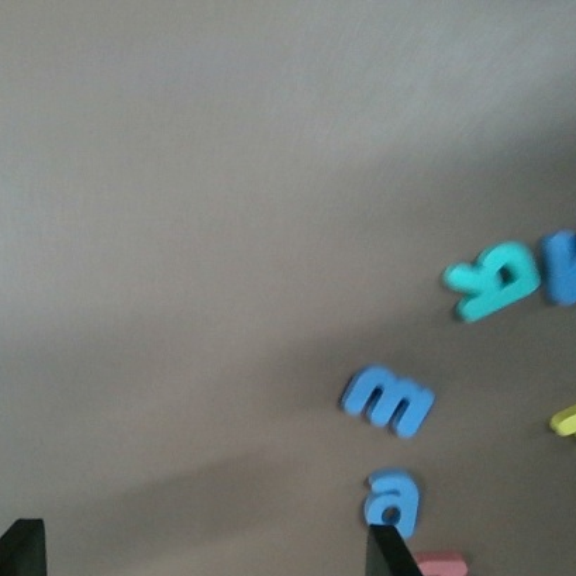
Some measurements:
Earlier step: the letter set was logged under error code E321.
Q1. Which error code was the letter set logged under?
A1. E321

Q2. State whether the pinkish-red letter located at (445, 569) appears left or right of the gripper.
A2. right

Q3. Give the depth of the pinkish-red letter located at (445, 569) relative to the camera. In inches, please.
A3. 10.6 inches

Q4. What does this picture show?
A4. Several colourful toy letters, including a blue 'm', a blue 'a' and a teal 'R', lie on a plain greyish-brown surface, with dark gripper tips at the bottom edge.

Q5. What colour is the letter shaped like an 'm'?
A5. Blue

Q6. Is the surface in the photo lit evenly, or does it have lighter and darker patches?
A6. Lighter and darker patches

